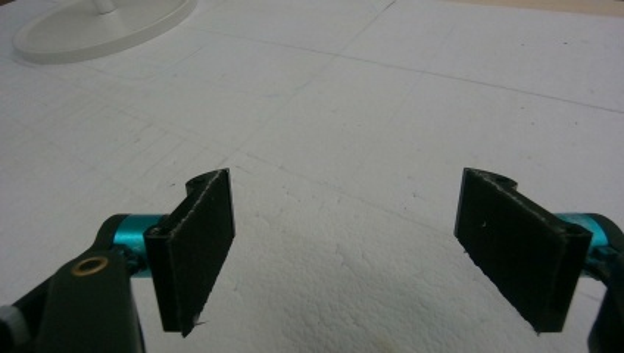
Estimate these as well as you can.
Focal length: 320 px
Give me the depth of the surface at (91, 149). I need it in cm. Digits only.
21.9
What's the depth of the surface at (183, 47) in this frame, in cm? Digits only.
31.5
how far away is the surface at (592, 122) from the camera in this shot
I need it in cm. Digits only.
18.3
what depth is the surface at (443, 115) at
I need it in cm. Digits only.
20.2
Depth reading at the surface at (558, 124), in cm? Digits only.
18.5
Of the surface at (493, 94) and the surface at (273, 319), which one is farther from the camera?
surface at (493, 94)
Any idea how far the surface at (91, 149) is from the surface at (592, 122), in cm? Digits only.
31.6
